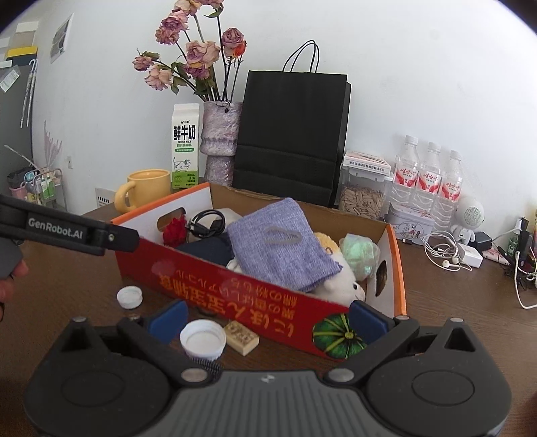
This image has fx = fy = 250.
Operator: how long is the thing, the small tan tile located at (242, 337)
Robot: My estimate is 3.4 cm.
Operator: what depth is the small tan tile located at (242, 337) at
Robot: 21.8 cm or so.
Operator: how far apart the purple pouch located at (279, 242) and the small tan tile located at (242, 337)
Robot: It's about 11.4 cm.
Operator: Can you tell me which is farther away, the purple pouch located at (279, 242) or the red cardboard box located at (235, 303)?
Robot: The purple pouch is more distant.
